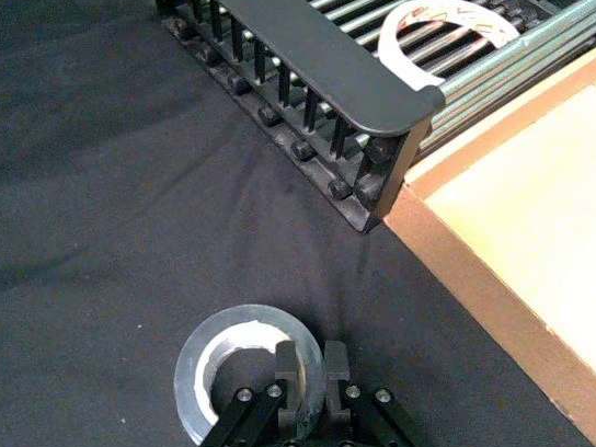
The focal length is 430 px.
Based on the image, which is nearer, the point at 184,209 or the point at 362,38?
the point at 184,209

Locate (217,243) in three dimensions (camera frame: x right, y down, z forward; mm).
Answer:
(-41, 10, 221)

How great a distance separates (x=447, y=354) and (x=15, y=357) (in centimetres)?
19.3

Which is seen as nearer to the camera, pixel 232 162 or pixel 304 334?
pixel 304 334

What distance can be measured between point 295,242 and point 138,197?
8.8cm

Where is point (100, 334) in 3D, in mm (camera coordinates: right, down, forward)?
(-90, 51, 194)

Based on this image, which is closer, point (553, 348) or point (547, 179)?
point (553, 348)

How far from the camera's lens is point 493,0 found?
32.4 cm

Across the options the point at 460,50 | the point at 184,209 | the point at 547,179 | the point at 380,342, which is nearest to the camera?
the point at 380,342

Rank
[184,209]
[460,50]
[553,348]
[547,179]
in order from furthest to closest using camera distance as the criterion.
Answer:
[460,50]
[547,179]
[184,209]
[553,348]

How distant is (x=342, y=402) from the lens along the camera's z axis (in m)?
0.153

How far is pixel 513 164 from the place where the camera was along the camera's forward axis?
0.256 m

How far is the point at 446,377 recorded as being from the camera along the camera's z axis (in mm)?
193

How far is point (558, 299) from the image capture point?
0.702ft

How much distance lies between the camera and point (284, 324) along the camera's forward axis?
0.611ft

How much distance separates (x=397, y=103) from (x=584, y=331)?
0.149 m

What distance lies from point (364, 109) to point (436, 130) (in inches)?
2.46

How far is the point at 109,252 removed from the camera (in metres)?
0.215

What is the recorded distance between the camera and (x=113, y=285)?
0.206 meters

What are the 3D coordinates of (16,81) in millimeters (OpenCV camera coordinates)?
(-179, -90, 270)

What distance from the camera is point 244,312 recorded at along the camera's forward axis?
0.189 m

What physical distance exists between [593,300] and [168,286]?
0.210 metres

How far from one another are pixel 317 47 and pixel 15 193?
0.584 feet
